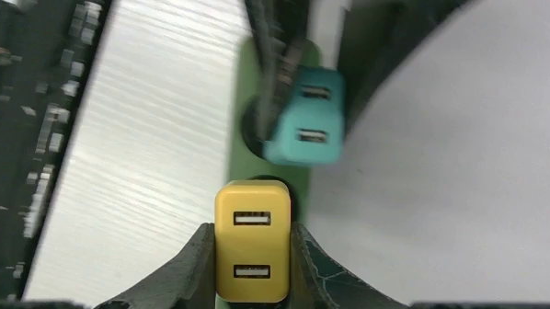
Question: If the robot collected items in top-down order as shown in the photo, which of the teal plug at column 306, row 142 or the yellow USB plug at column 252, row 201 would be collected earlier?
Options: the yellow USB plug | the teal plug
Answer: the teal plug

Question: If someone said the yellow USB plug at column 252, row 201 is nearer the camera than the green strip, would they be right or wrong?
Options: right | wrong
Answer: right

